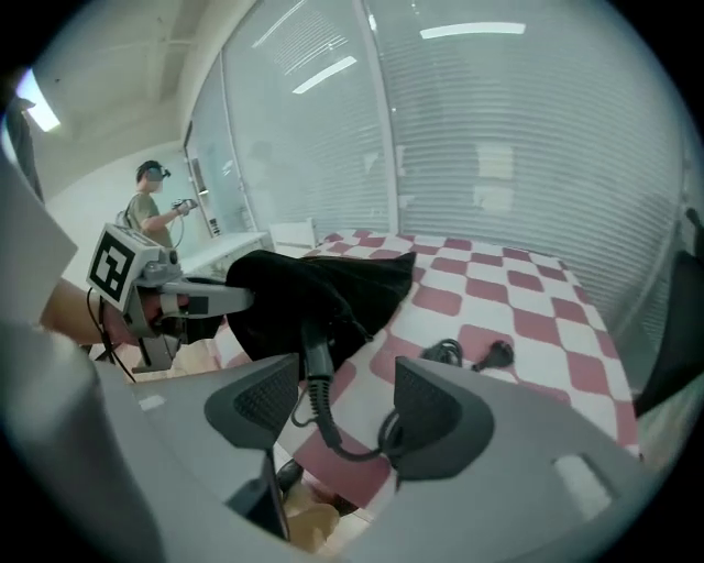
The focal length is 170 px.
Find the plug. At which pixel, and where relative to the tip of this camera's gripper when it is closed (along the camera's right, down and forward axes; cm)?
(498, 355), offset (18.9, 4.1, 4.6)

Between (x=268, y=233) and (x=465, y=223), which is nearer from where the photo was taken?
(x=465, y=223)

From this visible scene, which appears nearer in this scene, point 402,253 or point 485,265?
point 485,265

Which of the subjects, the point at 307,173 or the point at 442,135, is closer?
the point at 442,135

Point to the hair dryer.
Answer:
[315,353]

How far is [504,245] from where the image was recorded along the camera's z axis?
0.379 meters

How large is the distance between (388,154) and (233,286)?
53.9 centimetres

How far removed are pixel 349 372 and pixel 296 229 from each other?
0.681 m

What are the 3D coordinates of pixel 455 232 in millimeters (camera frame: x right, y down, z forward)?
(329, -144, 458)

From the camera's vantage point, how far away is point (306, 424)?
0.134 m

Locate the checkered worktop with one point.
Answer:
(517, 296)

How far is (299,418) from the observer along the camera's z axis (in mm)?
140

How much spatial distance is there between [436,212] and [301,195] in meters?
0.606

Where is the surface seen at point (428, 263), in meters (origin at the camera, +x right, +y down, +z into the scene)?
(0.186, -0.037, 0.374)

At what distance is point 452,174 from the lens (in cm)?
38.0

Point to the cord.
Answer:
(337, 446)

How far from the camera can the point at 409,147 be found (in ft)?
1.328

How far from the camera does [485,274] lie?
0.964 feet

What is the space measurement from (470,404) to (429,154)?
1.835 ft

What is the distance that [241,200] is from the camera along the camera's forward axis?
1109 millimetres

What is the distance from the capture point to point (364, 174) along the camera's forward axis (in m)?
0.529
